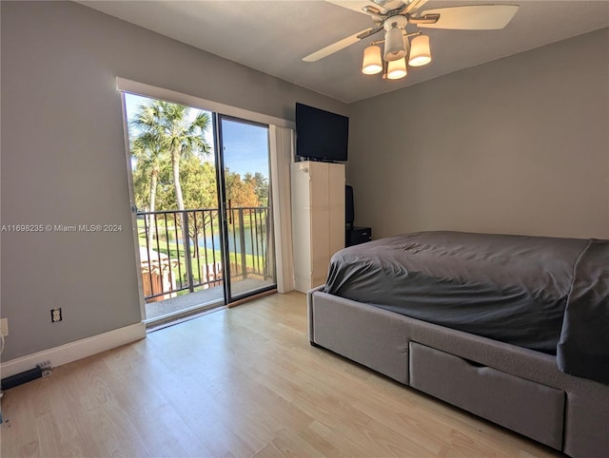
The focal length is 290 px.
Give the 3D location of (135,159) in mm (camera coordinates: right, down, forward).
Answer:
(-2494, -1033, 4262)

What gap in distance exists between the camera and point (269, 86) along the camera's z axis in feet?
10.6

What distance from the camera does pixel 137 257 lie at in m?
2.34

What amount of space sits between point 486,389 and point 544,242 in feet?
4.45

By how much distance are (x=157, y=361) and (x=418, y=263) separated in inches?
73.8

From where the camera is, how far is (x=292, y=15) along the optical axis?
7.14 feet

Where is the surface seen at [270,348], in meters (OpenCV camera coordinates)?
(-0.25, 0.89, 2.16)

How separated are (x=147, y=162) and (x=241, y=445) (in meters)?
4.35

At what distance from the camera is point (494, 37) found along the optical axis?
2.55 meters

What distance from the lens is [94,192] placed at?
82.4 inches

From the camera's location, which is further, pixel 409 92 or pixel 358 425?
pixel 409 92

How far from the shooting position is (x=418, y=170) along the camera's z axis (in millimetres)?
3639

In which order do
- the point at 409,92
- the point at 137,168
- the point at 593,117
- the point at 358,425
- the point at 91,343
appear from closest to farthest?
the point at 358,425 → the point at 91,343 → the point at 593,117 → the point at 409,92 → the point at 137,168

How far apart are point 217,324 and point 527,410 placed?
221 cm

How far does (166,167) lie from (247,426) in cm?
429

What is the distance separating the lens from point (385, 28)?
162 centimetres

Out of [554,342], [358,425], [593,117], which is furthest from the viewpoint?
[593,117]

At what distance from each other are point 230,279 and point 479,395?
2.40 m

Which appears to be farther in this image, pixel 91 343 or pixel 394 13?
pixel 91 343

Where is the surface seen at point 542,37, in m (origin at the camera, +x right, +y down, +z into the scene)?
(2.13, -1.71, 2.58)

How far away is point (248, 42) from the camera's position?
2.53m

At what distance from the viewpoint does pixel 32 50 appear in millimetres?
1814

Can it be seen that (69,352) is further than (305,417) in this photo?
Yes
